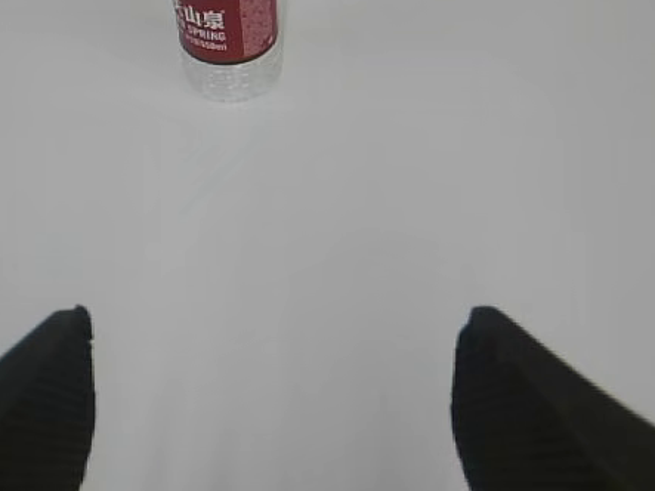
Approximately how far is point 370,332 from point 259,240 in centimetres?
7.7

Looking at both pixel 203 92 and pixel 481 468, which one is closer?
pixel 481 468

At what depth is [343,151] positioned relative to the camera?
0.425m

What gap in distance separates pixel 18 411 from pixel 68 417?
0.69 inches

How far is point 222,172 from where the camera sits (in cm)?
41.4

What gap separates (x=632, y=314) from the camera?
0.373m

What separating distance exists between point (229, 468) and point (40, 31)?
0.324 m

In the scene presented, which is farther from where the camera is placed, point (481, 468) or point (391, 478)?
point (391, 478)

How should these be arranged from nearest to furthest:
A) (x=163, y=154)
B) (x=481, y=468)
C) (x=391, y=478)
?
(x=481, y=468)
(x=391, y=478)
(x=163, y=154)

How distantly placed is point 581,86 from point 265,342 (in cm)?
26.4

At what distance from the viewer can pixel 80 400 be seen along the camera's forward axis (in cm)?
10.9

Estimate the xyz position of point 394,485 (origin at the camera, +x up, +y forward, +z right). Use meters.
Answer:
(-0.100, 0.320, 0.027)

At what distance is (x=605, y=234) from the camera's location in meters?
0.400

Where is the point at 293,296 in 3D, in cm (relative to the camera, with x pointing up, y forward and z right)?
(-2.6, 36.9, -1.7)

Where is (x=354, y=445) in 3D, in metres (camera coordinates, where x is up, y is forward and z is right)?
(-0.087, 0.328, 0.011)

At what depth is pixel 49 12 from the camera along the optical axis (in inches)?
19.13

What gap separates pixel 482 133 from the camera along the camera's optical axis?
1.435 ft

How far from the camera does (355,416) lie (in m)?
0.336

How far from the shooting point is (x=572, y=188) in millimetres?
417

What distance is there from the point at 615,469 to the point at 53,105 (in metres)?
0.424

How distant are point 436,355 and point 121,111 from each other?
0.238 m

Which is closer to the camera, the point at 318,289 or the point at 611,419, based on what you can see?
the point at 611,419

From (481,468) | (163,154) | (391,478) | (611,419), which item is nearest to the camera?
(611,419)
